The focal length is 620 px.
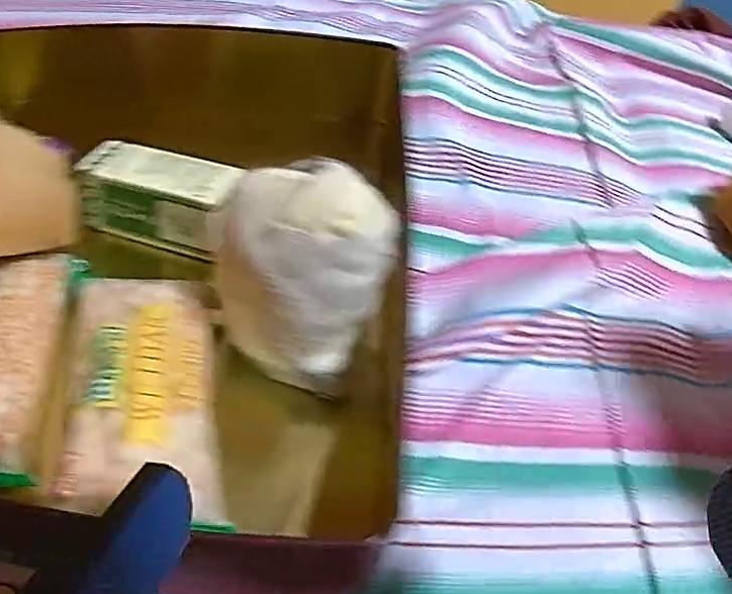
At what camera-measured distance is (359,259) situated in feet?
0.578

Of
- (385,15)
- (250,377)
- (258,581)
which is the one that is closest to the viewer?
(258,581)

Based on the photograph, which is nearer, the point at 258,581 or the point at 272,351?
the point at 258,581

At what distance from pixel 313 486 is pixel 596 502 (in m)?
0.096

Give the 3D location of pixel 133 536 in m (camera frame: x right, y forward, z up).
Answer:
(-0.038, 0.089, -0.038)

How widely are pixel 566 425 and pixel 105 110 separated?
0.310m

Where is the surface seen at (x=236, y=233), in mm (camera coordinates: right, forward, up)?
(-39, 180, 18)

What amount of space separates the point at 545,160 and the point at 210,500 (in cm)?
27.0

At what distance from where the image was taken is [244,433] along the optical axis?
207 mm

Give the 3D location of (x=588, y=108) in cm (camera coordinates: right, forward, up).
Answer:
(15.2, 39.7, 13.2)

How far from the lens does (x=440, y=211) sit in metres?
0.304

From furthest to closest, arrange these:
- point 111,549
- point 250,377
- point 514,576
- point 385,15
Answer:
point 385,15 → point 250,377 → point 514,576 → point 111,549

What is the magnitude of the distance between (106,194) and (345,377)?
0.440 ft

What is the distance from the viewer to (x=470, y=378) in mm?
231

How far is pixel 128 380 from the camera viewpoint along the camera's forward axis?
0.569ft

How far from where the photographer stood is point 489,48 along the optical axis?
42.6cm

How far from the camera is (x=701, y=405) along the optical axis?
23.2cm

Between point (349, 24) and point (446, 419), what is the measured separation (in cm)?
35.0

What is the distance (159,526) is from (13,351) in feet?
0.400

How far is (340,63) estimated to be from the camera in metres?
0.329

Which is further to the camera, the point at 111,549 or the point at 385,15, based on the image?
the point at 385,15

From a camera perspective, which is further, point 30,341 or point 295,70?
point 295,70

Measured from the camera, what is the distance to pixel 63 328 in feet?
0.667
